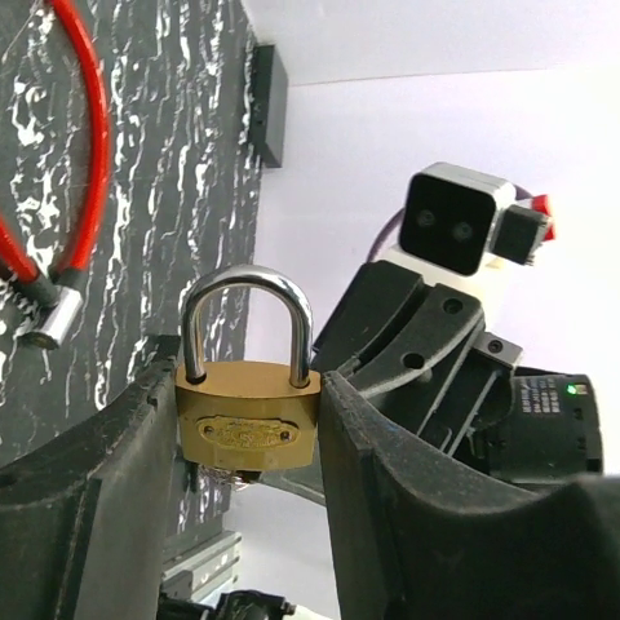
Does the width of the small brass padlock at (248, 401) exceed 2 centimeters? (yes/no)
yes
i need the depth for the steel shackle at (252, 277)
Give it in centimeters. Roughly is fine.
12 centimeters.
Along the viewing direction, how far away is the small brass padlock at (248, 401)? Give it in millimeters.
Roughly 133 millimeters from the viewpoint.
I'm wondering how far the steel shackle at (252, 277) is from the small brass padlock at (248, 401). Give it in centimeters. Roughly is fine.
About 3 centimeters, straight-line.
